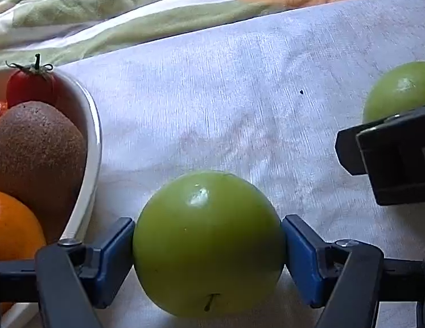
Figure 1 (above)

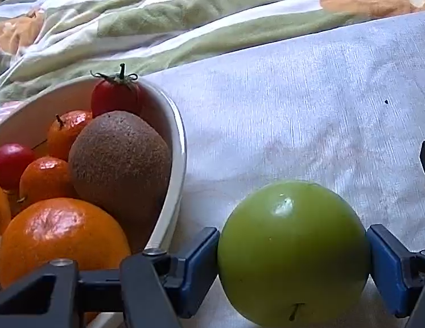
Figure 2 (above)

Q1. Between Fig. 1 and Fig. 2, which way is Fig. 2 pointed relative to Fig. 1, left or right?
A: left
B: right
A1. A

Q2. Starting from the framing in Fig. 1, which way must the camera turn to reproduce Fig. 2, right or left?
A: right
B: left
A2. B

